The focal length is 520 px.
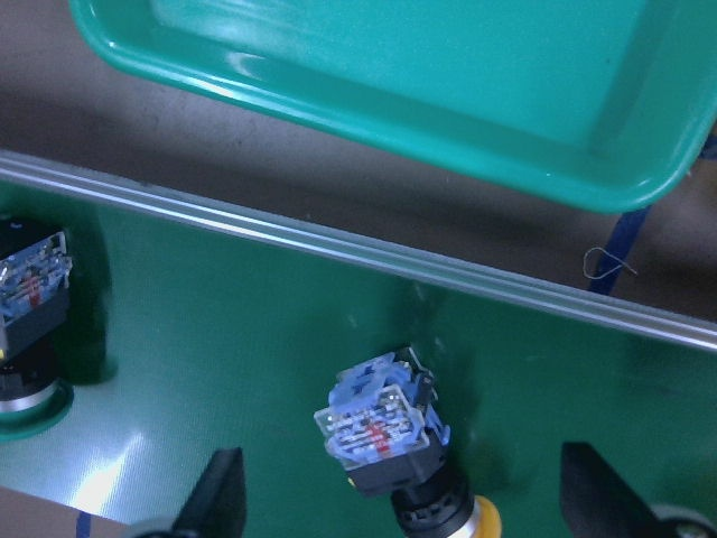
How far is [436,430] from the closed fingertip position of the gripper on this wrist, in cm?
2.3

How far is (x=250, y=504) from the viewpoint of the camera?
0.220 metres

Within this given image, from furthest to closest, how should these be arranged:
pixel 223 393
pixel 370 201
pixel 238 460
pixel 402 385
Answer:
pixel 370 201
pixel 223 393
pixel 402 385
pixel 238 460

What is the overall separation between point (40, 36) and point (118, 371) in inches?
6.23

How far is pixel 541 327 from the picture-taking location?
0.579 ft

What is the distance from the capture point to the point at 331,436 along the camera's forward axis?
0.183 metres

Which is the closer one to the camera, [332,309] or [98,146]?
[332,309]

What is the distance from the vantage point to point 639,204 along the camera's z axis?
0.199 m

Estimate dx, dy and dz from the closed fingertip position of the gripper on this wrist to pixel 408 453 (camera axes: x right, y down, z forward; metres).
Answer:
(0.004, 0.004, 0.015)

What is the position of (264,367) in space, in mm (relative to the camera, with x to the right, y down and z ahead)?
(-36, 37, 197)

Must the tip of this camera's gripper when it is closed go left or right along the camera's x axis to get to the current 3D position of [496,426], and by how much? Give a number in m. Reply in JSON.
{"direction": "right", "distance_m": 0.038}

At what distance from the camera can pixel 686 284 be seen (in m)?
0.233

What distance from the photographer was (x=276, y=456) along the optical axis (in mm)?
210

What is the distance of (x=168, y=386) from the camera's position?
20.7cm

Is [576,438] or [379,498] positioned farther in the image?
[379,498]

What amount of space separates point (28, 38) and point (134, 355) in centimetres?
15.8

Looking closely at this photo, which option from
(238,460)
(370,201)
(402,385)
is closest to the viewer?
(238,460)

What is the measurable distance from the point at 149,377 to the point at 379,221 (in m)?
0.119

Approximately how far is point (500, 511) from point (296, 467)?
0.269ft

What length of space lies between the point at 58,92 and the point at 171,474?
18.3 cm

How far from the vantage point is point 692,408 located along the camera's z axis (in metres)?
0.178

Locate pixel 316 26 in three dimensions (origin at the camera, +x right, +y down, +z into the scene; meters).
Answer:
(-0.019, -0.101, 0.217)

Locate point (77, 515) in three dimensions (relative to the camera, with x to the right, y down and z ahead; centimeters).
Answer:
(-18.6, 16.1, 34.0)

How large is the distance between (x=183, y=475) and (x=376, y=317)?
11.3 cm

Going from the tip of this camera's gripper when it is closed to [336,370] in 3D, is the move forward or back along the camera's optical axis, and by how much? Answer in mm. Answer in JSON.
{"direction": "forward", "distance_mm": 33}

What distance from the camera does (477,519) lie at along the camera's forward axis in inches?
7.37

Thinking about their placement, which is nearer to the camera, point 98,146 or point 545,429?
point 545,429
